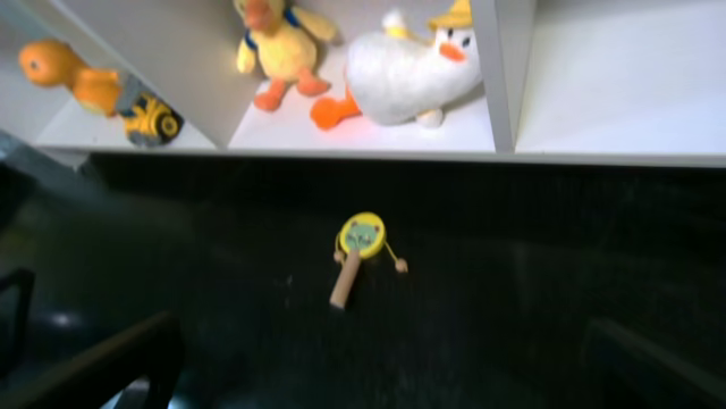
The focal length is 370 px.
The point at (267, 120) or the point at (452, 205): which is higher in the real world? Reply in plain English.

The point at (267, 120) is higher.

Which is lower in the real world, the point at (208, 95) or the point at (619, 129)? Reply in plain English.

The point at (619, 129) is lower.

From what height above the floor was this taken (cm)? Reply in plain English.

The camera is at 33.1 cm.

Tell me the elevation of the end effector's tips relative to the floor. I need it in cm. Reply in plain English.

I'd estimate 23.8 cm.

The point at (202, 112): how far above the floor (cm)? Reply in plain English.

Its height is 13.3 cm.

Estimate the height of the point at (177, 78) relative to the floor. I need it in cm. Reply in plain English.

Its height is 17.4 cm.

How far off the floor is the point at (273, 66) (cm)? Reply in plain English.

It's 12.4 cm up.

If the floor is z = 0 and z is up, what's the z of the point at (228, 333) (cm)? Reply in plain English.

Its height is 0.0 cm.

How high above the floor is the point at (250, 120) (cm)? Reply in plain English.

It's 9.0 cm up.

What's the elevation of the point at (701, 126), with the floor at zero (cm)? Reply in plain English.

It's 8.7 cm up.

